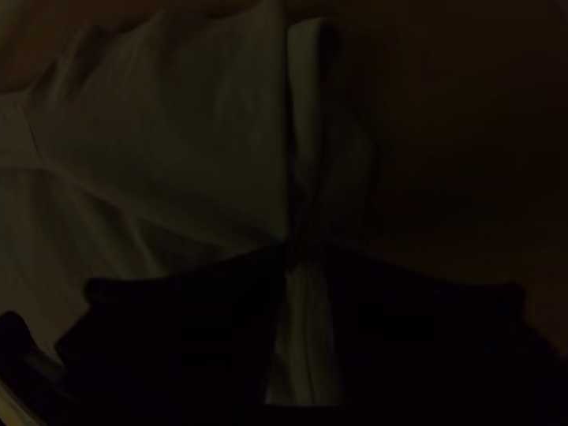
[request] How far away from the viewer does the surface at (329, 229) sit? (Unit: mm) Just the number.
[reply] 103
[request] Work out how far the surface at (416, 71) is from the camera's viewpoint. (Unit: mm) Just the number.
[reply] 128
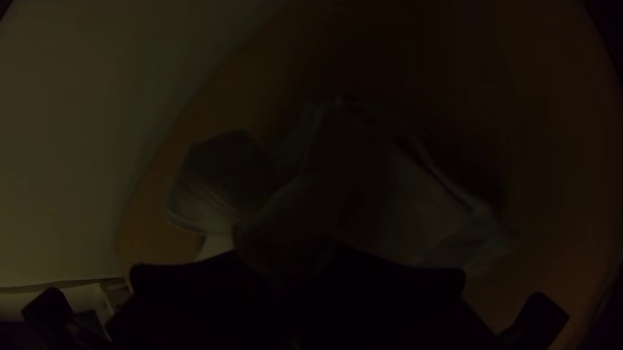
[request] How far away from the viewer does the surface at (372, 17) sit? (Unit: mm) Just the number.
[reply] 205
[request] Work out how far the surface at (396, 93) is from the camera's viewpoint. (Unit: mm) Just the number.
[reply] 192
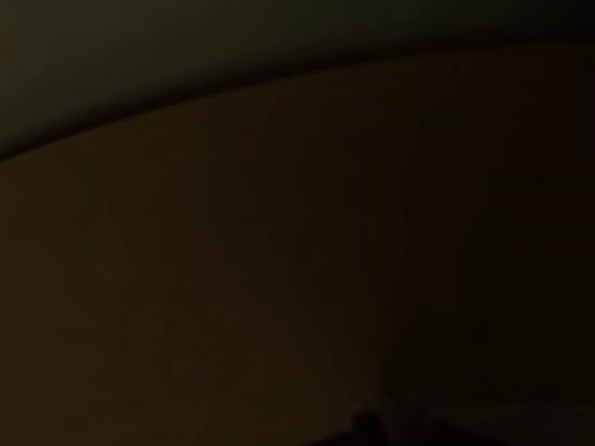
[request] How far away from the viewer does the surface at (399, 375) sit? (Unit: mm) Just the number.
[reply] 123
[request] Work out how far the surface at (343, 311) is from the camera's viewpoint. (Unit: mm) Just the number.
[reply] 133
